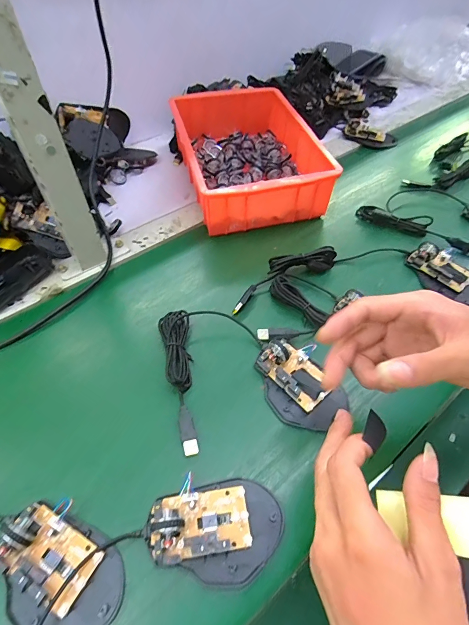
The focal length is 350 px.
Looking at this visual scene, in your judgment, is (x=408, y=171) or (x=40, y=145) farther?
(x=408, y=171)

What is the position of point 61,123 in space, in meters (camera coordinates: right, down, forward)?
(-0.285, -0.312, 0.579)

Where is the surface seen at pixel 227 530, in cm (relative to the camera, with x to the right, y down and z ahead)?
(-0.6, 17.6, 28.4)

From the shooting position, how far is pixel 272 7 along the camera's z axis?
4.085 feet

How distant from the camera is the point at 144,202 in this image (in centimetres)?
59.8

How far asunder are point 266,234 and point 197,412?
0.291 meters

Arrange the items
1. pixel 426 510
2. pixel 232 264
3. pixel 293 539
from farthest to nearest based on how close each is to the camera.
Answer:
pixel 232 264
pixel 293 539
pixel 426 510

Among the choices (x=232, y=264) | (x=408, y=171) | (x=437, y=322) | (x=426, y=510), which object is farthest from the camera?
(x=408, y=171)

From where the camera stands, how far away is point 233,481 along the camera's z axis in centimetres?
31.3

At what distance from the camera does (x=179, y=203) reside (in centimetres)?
58.8

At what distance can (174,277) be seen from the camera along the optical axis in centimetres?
48.2

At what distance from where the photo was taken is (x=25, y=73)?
1.009ft

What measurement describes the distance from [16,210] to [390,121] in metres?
0.733

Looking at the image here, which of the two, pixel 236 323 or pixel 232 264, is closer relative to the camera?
pixel 236 323

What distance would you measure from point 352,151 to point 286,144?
15.0cm

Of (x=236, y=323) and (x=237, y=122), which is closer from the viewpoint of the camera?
(x=236, y=323)

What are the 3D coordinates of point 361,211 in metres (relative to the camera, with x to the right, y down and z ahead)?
(0.197, -0.156, 0.544)

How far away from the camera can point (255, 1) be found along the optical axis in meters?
1.253

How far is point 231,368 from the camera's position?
1.270ft

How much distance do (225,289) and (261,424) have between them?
199 mm

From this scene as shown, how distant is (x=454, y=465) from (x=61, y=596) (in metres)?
0.365

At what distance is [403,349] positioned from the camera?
27.8cm

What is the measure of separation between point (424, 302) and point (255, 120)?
1.858ft
